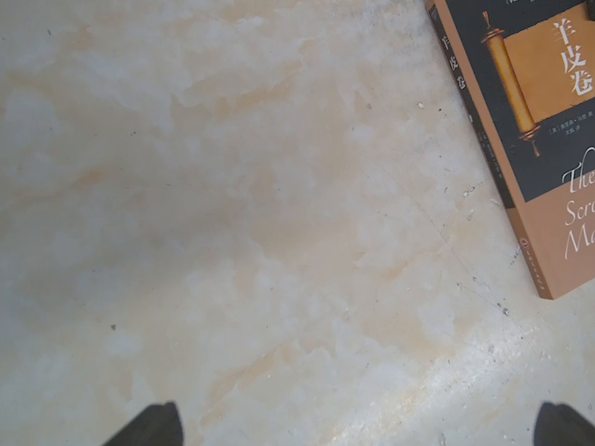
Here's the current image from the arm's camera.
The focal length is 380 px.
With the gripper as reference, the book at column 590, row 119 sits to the right.
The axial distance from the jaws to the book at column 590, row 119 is 18.0 cm.
